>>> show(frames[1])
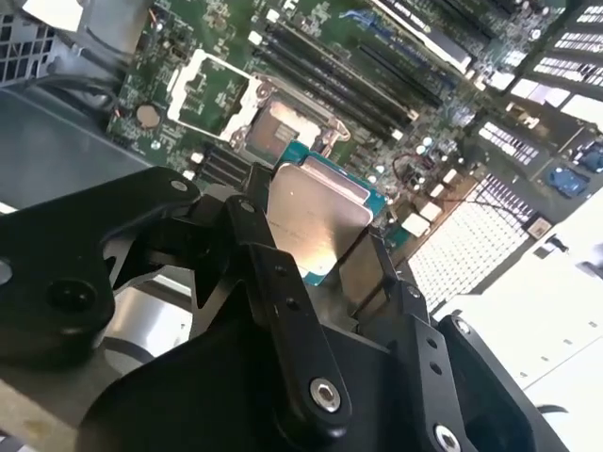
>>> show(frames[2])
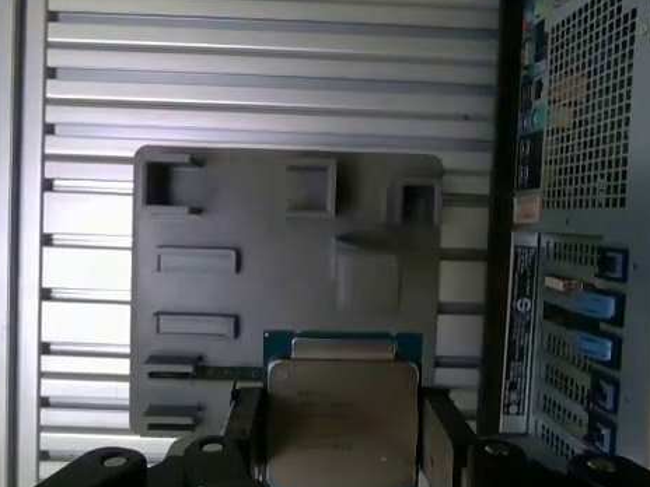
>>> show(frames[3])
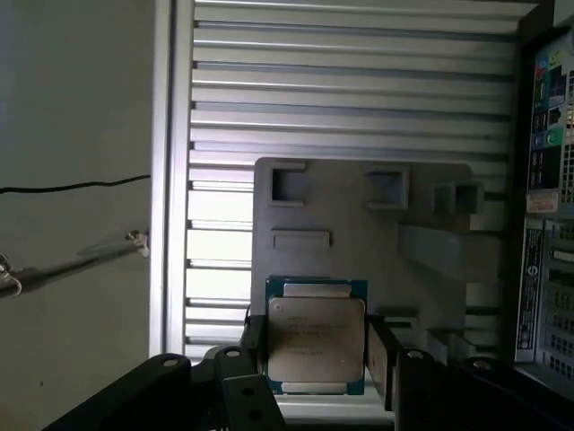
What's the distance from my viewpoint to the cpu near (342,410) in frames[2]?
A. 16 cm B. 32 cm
A
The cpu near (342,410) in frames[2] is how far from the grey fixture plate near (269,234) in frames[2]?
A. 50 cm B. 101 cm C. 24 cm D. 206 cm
C
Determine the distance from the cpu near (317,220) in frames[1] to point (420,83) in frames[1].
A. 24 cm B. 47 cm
A
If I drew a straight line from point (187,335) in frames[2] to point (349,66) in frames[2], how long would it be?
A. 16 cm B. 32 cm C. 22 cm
C
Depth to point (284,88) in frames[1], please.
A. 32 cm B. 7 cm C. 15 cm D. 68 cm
A
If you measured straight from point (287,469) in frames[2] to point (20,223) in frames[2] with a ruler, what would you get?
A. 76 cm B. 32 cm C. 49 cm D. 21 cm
B
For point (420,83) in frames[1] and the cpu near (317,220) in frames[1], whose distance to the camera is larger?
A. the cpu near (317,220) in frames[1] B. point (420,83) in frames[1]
B
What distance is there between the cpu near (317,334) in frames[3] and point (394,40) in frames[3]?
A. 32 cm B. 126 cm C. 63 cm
A
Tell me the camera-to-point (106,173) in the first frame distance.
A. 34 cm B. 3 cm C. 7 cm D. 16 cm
A
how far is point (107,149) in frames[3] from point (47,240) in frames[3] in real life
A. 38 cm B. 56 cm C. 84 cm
A
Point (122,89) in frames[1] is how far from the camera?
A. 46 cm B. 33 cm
B
